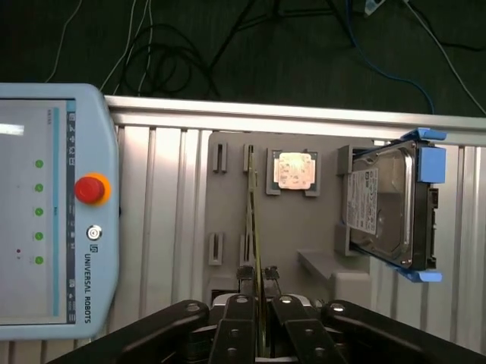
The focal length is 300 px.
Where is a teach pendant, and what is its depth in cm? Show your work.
Pixel: (53, 213)
Edges: (59, 84), (59, 338)
Span in pixels = 338 - 84 = 254 px
Real span ≈ 29.2 cm
Depth = focal length × real span / span in pixels = 300 × 29.2 / 254 = 34.5 cm
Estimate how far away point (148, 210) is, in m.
0.374
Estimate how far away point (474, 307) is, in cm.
38.0
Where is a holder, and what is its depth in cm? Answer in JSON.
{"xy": [310, 235], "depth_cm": 36.9}
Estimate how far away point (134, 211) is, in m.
0.372
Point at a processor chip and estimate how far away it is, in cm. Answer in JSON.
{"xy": [295, 170], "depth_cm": 35.8}
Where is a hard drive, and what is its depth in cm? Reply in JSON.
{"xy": [384, 205], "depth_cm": 26.1}
